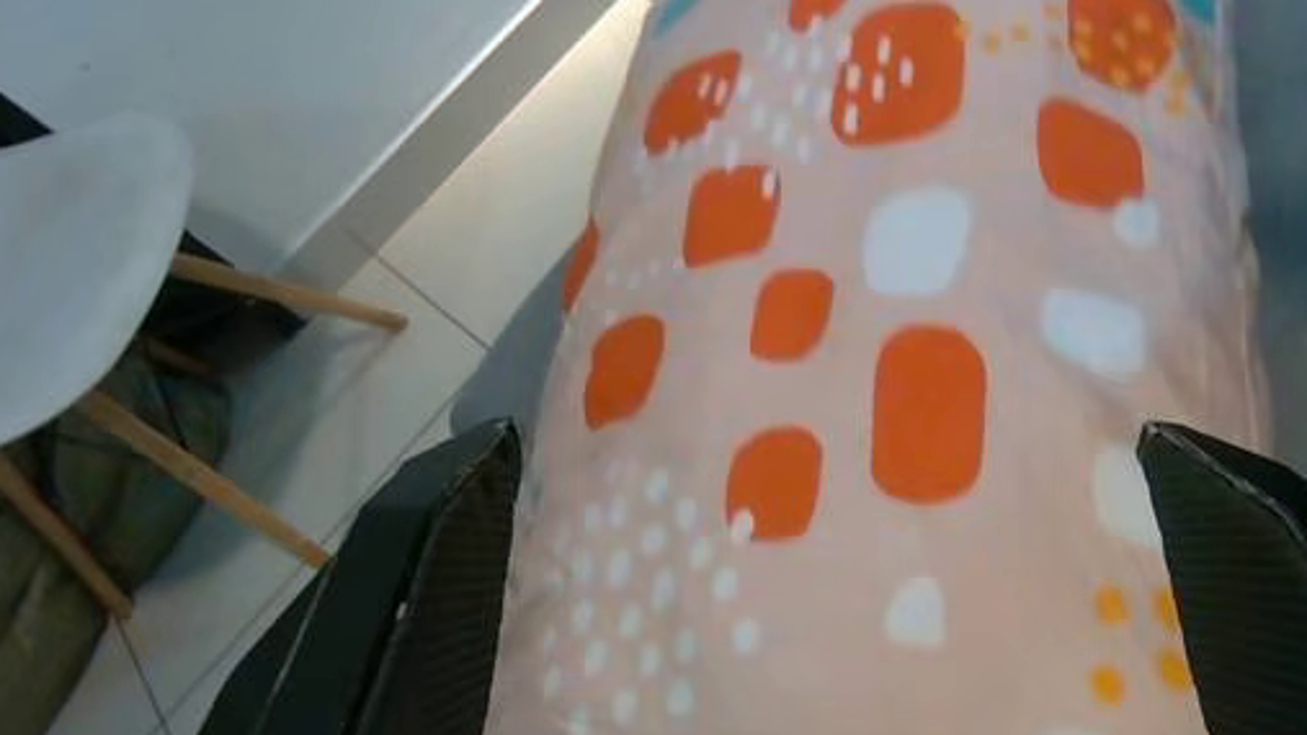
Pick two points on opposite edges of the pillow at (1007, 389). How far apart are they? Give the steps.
Actual size ≈ 27.9 cm
Opposite edges: (547, 389), (1259, 389)
Apparent size = 1259 - 547 = 712 px
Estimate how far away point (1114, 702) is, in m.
0.295
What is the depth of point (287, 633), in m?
0.078
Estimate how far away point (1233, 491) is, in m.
0.095
